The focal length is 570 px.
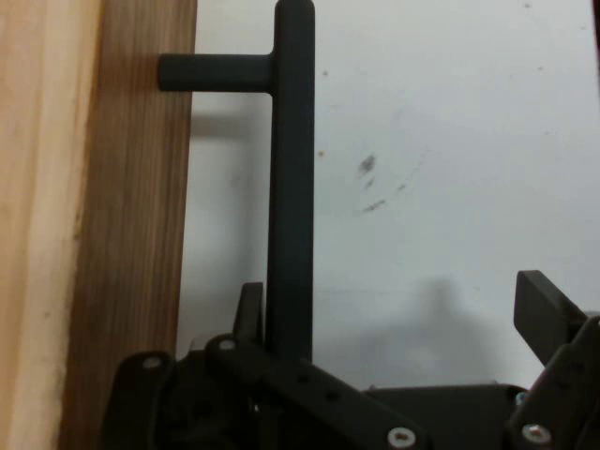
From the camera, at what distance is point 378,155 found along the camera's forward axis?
0.263 metres

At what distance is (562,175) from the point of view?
25.8 centimetres

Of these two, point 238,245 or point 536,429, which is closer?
point 536,429

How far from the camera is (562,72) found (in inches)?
10.64

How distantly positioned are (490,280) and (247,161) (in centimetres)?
11.9

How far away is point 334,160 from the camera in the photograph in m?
0.261

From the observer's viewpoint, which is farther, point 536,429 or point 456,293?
point 456,293

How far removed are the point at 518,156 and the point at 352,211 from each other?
0.080 meters

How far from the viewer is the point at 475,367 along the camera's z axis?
0.777 ft

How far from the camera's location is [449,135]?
263 mm

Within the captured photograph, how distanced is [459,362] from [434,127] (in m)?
0.106

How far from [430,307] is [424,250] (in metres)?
0.025

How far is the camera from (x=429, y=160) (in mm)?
261

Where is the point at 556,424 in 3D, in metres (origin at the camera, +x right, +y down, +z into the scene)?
(0.042, 0.033, 0.095)

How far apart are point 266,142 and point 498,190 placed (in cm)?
10.7

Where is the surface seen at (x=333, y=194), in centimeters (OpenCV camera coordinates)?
(1.5, -1.4, 25.7)

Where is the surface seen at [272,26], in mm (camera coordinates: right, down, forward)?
(-14, -96, 277)

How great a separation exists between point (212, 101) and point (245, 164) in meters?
0.036

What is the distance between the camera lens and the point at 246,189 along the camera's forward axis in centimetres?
25.3

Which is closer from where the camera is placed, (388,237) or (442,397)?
(442,397)

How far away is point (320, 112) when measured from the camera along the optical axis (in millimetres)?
268
